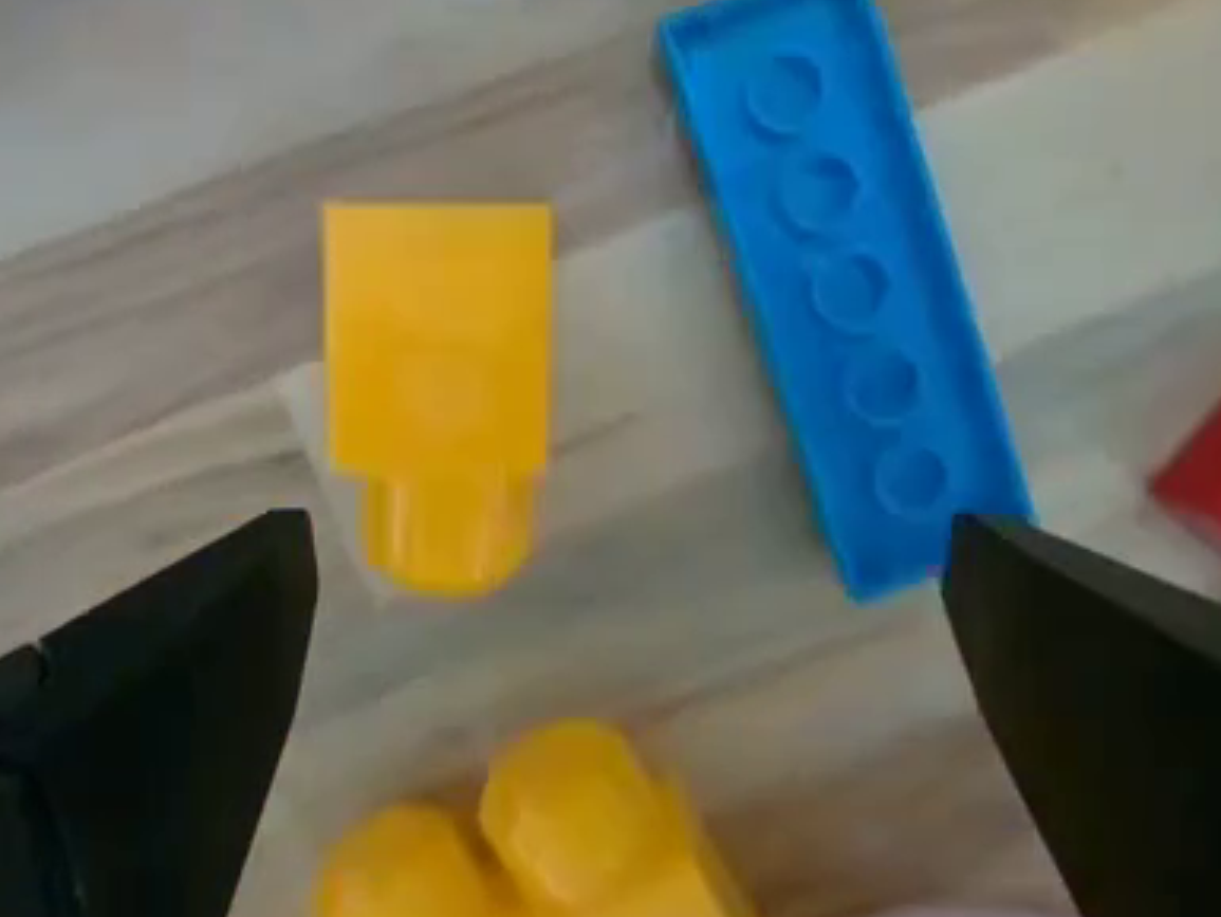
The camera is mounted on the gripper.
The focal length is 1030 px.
1. How long is the small yellow block?
[A] 0.06 meters [B] 0.08 meters
A
2. Nearer to camera: the small yellow block, or the flat blue studded plate?
[A] the small yellow block [B] the flat blue studded plate
A
3. How wide is the small yellow block, so I know how far to open the claw?
[A] 0.03 meters [B] 0.07 meters [C] 0.05 meters [D] 0.10 meters
A
